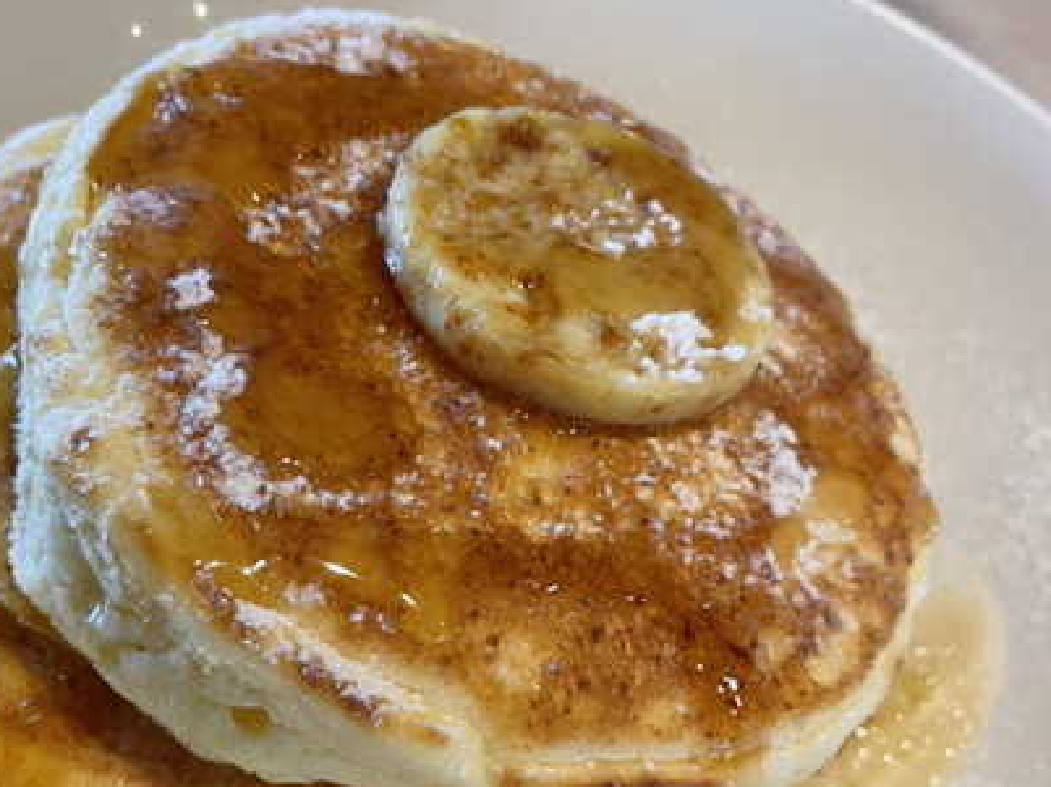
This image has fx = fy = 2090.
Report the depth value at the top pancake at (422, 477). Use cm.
around 23.7 cm
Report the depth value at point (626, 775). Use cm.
around 23.6 cm
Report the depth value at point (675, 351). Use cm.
around 24.8 cm
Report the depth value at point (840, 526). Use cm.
around 26.0 cm
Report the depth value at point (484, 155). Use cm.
around 25.8 cm
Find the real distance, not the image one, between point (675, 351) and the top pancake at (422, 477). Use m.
around 0.036 m
